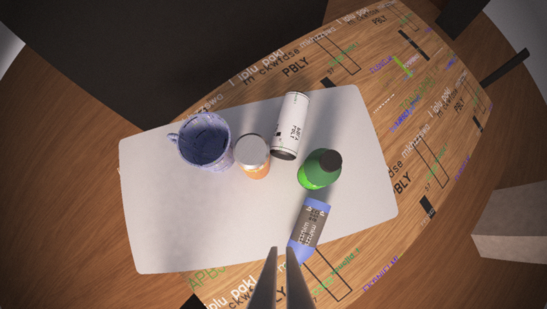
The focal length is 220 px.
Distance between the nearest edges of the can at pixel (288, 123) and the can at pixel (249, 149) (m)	0.008
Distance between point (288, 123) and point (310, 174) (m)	0.121
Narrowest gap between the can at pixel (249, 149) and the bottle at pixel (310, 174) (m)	0.055
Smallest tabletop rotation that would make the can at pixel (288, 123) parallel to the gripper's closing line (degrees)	76
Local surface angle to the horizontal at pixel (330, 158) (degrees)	0
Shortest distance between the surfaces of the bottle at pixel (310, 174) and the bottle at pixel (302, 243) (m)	0.018
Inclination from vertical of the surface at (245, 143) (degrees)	90
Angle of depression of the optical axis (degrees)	77
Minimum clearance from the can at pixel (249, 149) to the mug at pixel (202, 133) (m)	0.012
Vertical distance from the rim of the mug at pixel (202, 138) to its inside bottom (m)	0.105
